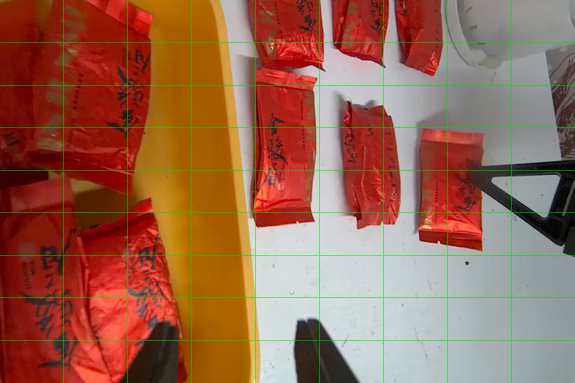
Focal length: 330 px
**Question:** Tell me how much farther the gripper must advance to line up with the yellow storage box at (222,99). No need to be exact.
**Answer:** 97mm

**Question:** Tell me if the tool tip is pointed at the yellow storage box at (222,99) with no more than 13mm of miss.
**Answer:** Nope

